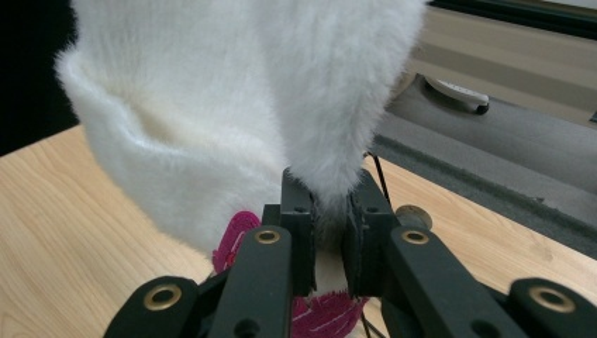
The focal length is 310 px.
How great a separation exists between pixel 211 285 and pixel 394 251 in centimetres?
4.1

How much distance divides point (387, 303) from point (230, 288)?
0.042m

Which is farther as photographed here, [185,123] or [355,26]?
[185,123]

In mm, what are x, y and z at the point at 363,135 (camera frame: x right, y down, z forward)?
(18, -9, 84)

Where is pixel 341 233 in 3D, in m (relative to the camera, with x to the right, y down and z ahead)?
(0.014, 0.020, 0.095)

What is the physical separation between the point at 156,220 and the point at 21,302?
261mm

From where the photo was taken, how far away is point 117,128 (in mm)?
169

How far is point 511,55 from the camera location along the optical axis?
109.2cm

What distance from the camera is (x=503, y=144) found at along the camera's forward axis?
4.879ft

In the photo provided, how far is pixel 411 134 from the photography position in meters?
1.533

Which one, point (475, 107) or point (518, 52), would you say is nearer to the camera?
point (518, 52)

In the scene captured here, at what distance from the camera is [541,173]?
1.345m

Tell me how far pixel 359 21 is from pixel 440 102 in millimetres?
1912

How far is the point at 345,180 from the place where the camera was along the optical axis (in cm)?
8.9

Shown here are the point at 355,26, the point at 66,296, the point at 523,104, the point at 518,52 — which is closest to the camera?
the point at 355,26

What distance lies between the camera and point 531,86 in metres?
1.104

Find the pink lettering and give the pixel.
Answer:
(240, 235)

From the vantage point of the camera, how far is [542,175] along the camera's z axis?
4.380ft
